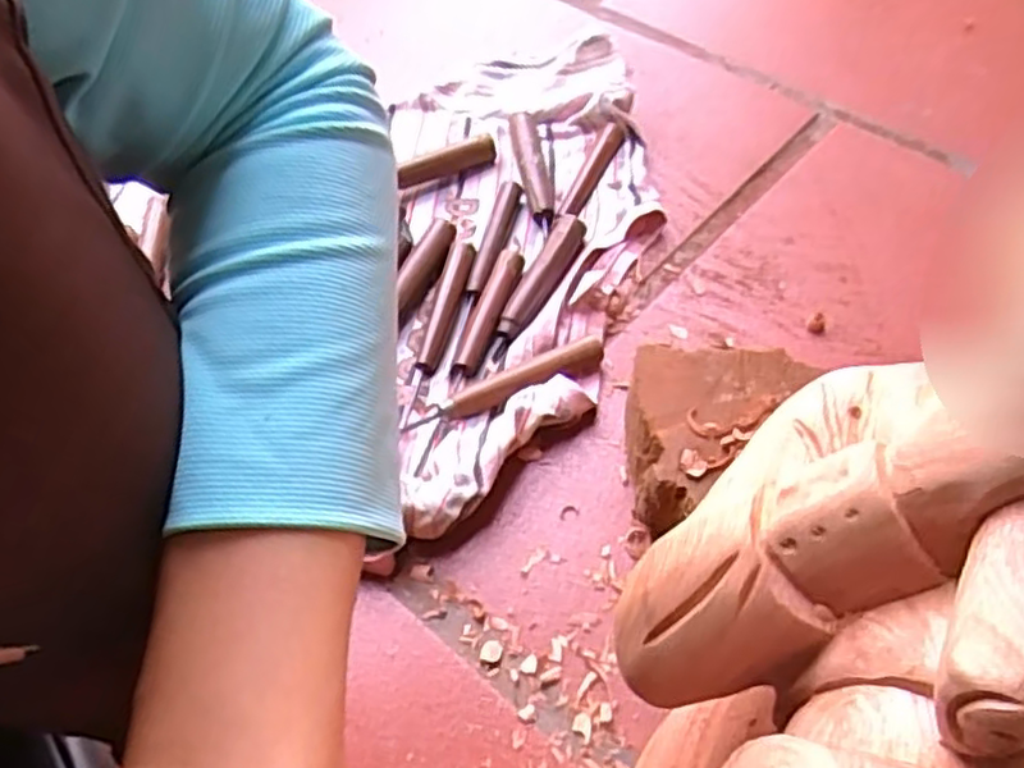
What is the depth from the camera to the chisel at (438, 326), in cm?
59.6
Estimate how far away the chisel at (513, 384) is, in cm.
55.5
